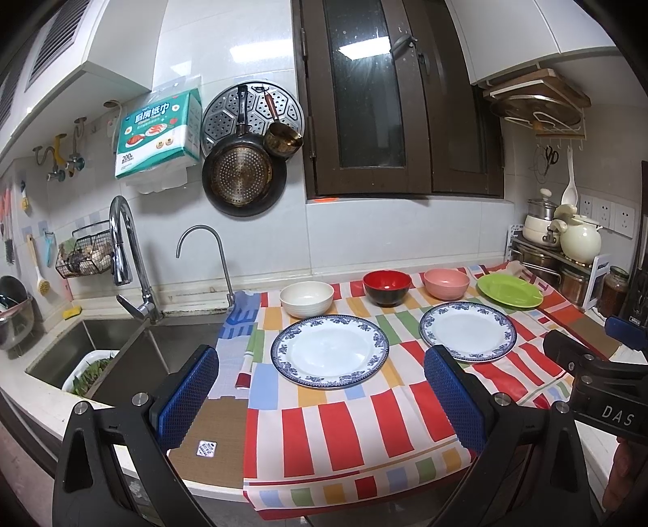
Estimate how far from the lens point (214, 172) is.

Point (214, 172) sits about 0.554 m away.

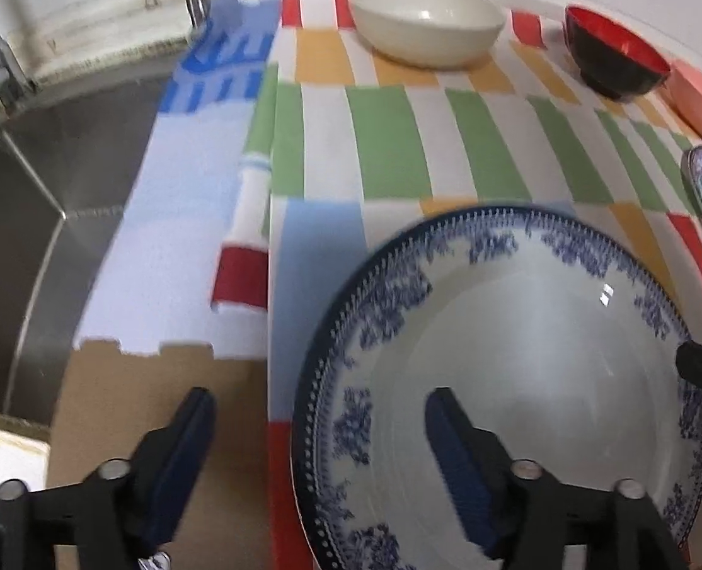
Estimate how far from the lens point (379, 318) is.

Point (379, 318) sits about 0.157 m away.

